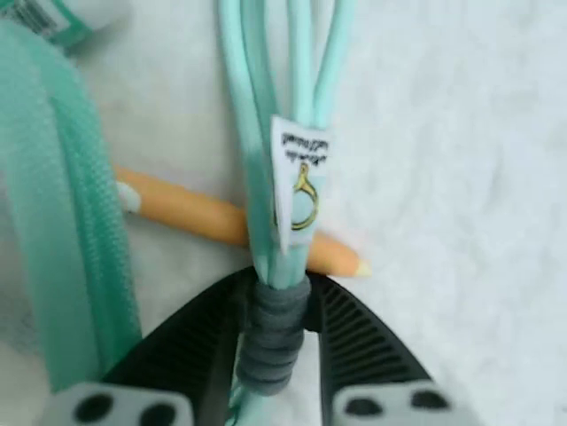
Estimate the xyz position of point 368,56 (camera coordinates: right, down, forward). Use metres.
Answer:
(0.022, -0.045, 0.115)

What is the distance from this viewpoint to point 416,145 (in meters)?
0.121

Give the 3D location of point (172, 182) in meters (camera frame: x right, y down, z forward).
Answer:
(-0.037, -0.010, 0.125)

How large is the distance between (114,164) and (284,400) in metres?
0.100

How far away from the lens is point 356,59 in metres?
0.116

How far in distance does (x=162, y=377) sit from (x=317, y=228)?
64 mm

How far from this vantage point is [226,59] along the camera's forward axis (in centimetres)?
11.4

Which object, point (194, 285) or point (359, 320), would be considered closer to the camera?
point (359, 320)

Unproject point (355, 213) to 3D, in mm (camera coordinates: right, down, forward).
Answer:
(20, 0, 127)

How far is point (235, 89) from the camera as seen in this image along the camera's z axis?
0.111m

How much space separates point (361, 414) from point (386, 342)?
0.082ft

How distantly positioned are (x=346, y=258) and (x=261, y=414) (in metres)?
0.063

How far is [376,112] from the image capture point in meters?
0.119

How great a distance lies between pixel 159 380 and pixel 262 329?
0.130 ft

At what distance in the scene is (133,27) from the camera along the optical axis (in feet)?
0.374

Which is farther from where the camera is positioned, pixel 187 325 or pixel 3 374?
pixel 3 374

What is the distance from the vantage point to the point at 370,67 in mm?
116

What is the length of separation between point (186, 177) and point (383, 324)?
73 millimetres

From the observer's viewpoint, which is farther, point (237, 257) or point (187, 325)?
point (237, 257)

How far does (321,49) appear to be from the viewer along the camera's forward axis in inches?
4.69

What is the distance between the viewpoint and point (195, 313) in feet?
0.353
